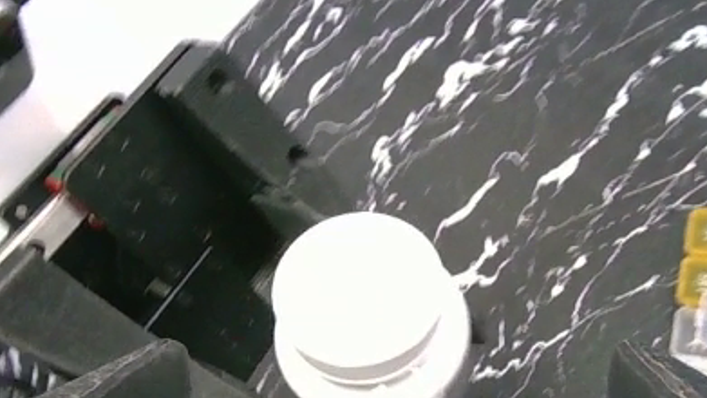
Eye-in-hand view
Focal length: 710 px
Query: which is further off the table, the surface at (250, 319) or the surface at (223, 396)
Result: It's the surface at (223, 396).
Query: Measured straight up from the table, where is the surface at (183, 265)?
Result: Its height is 248 millimeters.
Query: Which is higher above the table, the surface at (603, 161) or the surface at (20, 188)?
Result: The surface at (20, 188) is higher.
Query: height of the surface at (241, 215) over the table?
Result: It's 237 millimeters up.
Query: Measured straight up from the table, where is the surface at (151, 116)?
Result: It's 281 millimeters up.
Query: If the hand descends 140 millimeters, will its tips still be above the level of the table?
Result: yes
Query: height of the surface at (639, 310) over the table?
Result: Its height is 0 millimeters.
